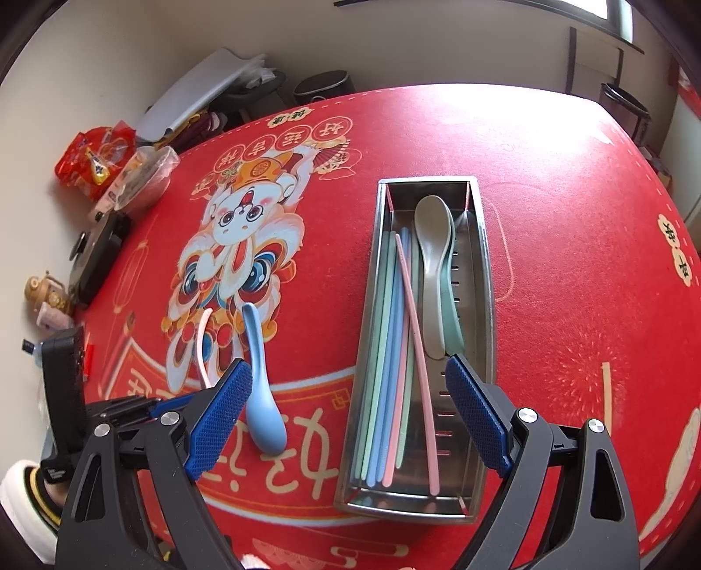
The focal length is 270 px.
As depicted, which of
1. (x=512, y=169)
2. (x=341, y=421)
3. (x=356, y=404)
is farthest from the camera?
(x=512, y=169)

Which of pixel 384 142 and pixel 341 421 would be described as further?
pixel 384 142

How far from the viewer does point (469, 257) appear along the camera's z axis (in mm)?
232

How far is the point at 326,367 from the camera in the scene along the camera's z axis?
228 mm

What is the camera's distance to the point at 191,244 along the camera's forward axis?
366 millimetres

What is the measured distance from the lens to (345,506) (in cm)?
13.7

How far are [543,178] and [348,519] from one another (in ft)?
1.348

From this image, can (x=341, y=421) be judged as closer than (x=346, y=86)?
Yes

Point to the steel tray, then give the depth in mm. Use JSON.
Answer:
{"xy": [482, 281], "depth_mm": 184}

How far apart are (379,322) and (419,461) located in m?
0.116

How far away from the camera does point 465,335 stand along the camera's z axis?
204 millimetres

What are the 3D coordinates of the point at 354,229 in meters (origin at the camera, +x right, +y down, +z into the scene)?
(0.010, -0.065, 0.284)

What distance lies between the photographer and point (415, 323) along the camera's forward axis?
0.685 feet

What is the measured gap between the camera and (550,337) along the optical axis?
18.0 cm

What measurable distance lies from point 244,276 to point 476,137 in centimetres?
35.9

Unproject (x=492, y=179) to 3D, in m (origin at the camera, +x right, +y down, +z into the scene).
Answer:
(0.171, -0.130, 0.263)

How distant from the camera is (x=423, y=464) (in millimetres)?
170

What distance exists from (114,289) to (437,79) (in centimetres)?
137.5
